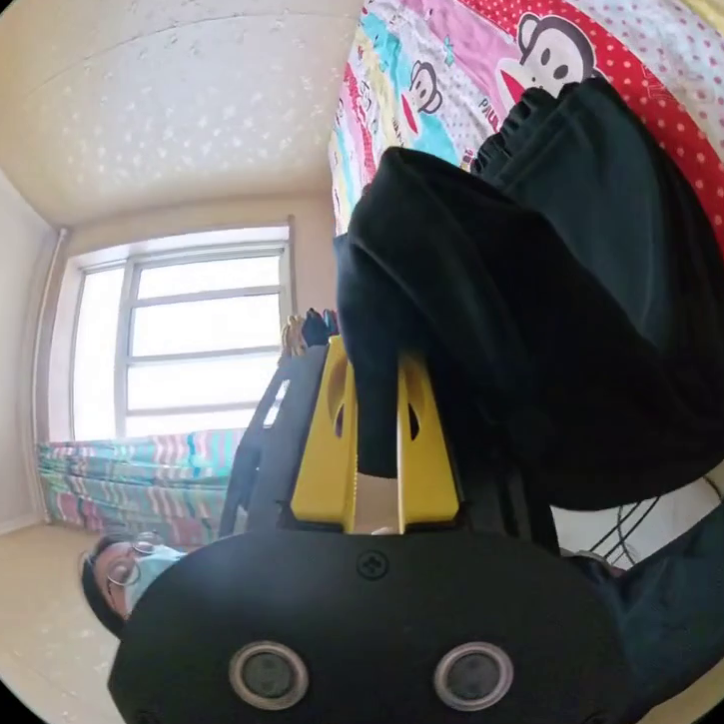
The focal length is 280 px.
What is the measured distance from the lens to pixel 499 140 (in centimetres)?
28.1

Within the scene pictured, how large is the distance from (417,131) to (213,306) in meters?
2.106

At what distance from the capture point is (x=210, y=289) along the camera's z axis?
2.157 metres

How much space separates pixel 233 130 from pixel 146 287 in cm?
154.2

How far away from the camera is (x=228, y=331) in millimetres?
2108

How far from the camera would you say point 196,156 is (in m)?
1.503

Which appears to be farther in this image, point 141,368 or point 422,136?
point 141,368

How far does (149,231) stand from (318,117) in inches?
66.10

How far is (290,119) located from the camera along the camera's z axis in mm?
1389

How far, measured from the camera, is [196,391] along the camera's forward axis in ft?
6.437

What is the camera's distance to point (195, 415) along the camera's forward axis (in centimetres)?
191.5

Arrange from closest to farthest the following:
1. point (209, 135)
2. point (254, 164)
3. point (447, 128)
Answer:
point (447, 128) → point (209, 135) → point (254, 164)

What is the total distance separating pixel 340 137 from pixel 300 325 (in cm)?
129.1

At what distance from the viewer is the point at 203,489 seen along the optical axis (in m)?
1.458

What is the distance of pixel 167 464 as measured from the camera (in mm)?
1527

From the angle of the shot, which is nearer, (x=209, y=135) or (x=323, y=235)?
(x=209, y=135)

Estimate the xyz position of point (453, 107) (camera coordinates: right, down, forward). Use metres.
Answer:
(0.186, -0.523, 0.408)

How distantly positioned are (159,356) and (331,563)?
8.173 ft

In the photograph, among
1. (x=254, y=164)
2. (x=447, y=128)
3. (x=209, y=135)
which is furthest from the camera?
(x=254, y=164)

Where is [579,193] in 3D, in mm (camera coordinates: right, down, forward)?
(220, -169, 197)

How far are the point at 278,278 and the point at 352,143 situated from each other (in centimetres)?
137.3

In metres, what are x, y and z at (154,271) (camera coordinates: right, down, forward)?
(-1.920, -0.805, 2.077)

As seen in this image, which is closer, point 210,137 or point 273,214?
point 210,137
